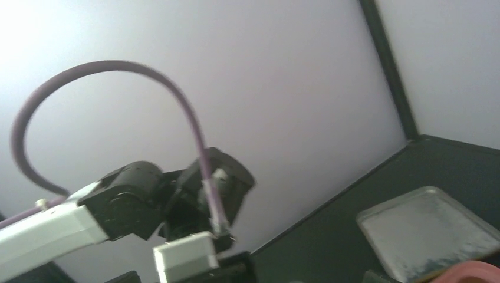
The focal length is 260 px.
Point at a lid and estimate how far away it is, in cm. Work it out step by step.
Location: (424, 233)
Endpoints: (375, 252), (474, 214)
Size in the image = sqrt((474 - 375)^2 + (252 - 214)^2) = 106 px
True size ≈ 18.5 cm
Distance from the camera = focal length * true size / size in the image = 260 * 18.5 / 106 = 45.4 cm
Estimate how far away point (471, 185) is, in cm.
51.9
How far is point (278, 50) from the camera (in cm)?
63.5
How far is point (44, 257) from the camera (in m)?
0.278
